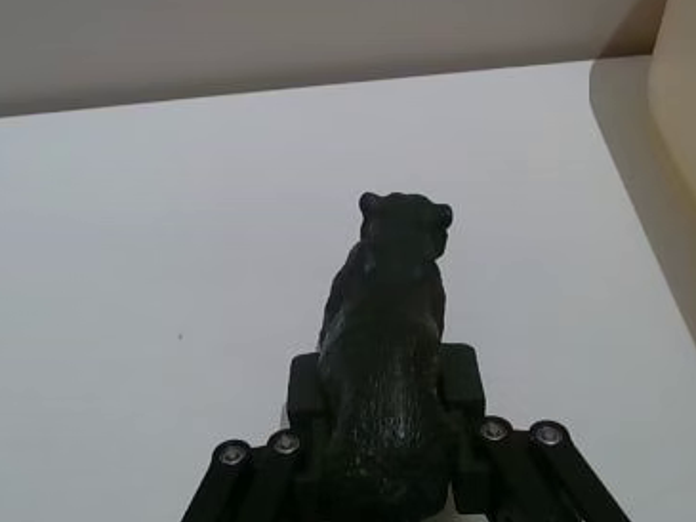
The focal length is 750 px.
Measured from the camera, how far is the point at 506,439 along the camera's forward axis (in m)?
0.151

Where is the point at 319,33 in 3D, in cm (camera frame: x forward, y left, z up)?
(25.0, 1.0, 7.7)

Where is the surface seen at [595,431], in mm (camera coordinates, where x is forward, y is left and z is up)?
(184, -60, -41)

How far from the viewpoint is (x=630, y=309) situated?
0.675ft

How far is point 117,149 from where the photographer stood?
235 mm

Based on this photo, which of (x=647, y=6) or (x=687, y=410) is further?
(x=647, y=6)

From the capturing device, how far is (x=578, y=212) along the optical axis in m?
0.227

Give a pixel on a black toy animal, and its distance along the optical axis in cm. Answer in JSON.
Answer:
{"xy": [384, 338], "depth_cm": 15.3}

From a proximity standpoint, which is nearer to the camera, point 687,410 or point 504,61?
point 687,410

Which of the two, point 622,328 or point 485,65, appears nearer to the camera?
point 622,328

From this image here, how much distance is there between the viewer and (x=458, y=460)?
148 millimetres

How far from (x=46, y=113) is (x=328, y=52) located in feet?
0.315

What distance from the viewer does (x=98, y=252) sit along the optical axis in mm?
210

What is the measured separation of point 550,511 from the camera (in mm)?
137

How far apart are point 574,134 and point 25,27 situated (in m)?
0.180

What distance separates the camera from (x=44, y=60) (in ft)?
0.786

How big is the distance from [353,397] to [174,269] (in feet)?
0.269

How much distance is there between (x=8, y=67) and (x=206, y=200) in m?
0.082
